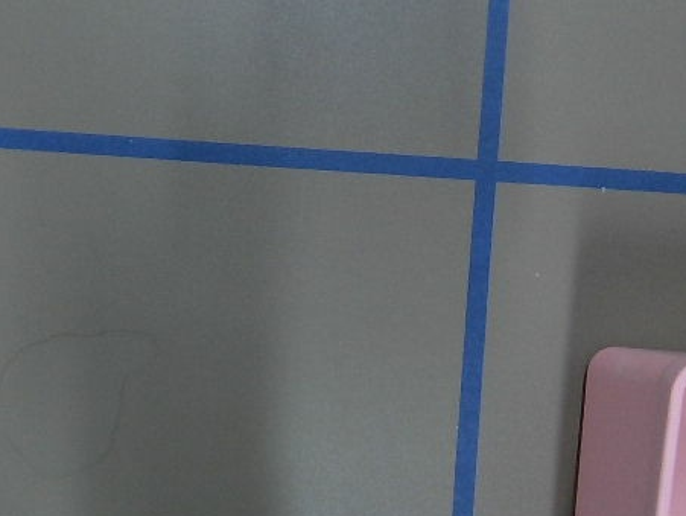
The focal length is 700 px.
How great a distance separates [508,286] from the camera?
13.51 inches

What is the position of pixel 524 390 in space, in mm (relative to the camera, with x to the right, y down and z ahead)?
(87, 64, 343)

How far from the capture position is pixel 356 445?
34.2 centimetres

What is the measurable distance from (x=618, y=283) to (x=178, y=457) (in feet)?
0.750

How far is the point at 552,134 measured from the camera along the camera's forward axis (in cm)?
34.3

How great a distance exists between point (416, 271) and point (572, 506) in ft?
0.445

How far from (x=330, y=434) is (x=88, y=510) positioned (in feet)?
0.406

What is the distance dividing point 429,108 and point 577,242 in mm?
96

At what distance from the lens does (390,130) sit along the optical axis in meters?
0.342

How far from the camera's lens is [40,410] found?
339 millimetres

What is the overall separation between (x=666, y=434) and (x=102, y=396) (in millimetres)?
247

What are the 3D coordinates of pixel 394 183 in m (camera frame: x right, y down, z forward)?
(0.025, -0.036, 0.342)

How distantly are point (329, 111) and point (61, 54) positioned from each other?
0.440 feet

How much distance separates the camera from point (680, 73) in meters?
0.345

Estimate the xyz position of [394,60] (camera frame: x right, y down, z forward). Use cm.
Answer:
(2.5, -9.6, 34.2)

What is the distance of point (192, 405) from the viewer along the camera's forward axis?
13.40 inches

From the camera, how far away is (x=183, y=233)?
340 mm

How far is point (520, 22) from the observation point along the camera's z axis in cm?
34.3
